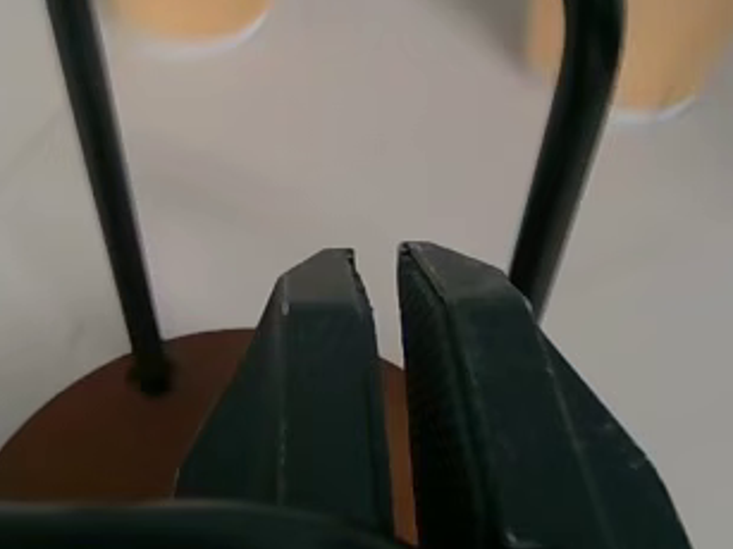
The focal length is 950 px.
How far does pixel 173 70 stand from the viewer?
291 mm

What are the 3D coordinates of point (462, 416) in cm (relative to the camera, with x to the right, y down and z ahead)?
(0.7, 1.0, 6.9)

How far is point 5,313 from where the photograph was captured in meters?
0.225

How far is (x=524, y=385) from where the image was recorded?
2.79 inches

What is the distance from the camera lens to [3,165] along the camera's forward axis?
0.841 feet

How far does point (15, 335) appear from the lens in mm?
221

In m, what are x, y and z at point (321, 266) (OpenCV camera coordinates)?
(-0.004, -0.001, 0.089)

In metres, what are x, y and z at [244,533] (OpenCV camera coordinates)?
(-0.009, 0.018, 0.067)

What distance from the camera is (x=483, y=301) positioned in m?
0.078

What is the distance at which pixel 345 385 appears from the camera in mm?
71

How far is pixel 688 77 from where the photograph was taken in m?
0.280

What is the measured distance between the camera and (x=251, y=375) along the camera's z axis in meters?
0.075
